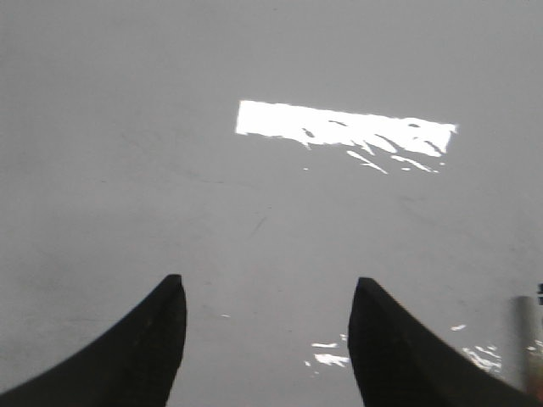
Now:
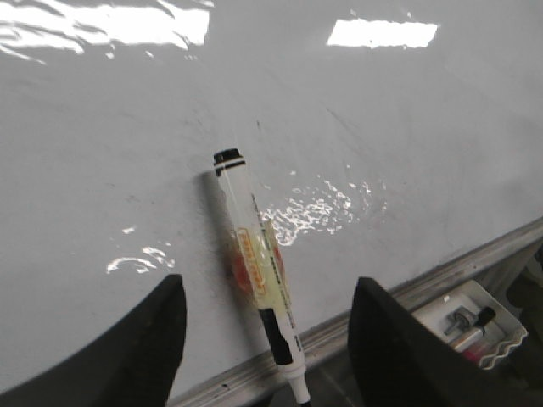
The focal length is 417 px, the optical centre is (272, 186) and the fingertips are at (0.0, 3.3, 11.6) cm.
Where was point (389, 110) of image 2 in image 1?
out of view
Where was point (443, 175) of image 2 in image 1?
out of view
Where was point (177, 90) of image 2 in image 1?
[510, 221]
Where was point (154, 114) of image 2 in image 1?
[489, 237]
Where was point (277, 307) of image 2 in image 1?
out of view
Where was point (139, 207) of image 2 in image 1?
[466, 311]
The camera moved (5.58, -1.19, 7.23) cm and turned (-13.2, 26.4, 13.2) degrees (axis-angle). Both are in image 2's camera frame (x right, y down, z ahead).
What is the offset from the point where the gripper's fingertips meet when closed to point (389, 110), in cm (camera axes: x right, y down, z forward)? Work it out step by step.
Match in image 1: out of view, so can't triangulate
Estimated depth ≈ 30.9 cm
Right of the camera = (x - centre x) · depth / focal length = (389 - 272) · 30.9 / 417 = 8.7 cm
Down from the camera = (y - centre y) · depth / focal length = (110 - 186) · 30.9 / 417 = -5.6 cm
From the fingertips = (right, down, depth) - fingertips = (8.7, -5.6, 30.9) - (0.0, 3.3, 11.6) = (8.7, -8.9, 19.3) cm
Would closing now pinch that exact spot? no
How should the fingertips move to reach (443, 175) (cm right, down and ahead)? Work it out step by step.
Match in image 1: out of view, so can't triangulate
Estimated depth ≈ 33.9 cm
Right of the camera = (x - centre x) · depth / focal length = (443 - 272) · 33.9 / 417 = 13.9 cm
Down from the camera = (y - centre y) · depth / focal length = (175 - 186) · 33.9 / 417 = -0.9 cm
From the fingertips = (right, down, depth) - fingertips = (13.9, -0.9, 33.9) - (0.0, 3.3, 11.6) = (13.9, -4.2, 22.3) cm
Would closing now pinch that exact spot? no
